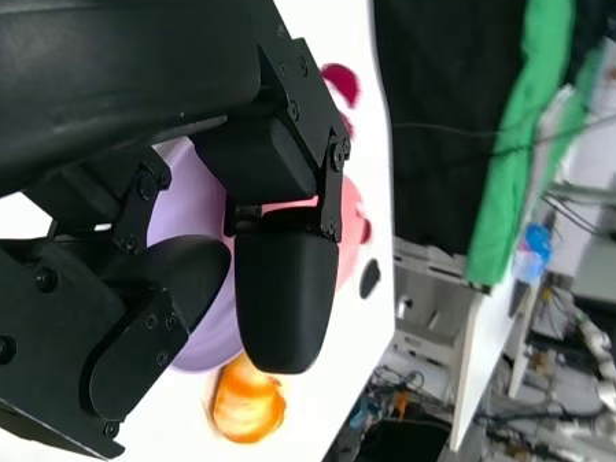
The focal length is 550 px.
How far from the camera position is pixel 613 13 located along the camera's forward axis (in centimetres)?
121.1

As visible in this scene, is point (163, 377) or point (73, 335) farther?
point (163, 377)

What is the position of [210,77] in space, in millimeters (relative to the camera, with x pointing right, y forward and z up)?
(-15, 84, 24)

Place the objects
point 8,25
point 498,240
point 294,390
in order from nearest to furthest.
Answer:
point 8,25 → point 294,390 → point 498,240

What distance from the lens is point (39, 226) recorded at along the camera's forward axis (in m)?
0.291

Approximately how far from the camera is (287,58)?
0.121m

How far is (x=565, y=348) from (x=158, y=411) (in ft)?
9.064

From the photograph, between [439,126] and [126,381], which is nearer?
[126,381]

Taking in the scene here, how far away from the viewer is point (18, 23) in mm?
56

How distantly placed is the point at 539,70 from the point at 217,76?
932 mm

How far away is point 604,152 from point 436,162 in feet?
4.588

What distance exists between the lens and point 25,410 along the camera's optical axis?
76 mm

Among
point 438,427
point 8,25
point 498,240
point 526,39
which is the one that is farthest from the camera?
point 438,427

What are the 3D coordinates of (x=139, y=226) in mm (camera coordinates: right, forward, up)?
(-40, 126, 1)

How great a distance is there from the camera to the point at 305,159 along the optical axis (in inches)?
5.11

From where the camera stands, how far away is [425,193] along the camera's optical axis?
41.76 inches

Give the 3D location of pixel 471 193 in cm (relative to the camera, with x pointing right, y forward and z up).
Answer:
(29.7, 101.9, 6.7)

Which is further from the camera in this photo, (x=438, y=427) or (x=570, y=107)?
(x=438, y=427)

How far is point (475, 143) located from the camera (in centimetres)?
95.1

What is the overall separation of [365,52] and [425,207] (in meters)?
0.541

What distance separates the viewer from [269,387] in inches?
19.06

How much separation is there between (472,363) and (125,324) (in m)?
1.360

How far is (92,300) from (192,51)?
0.044 meters
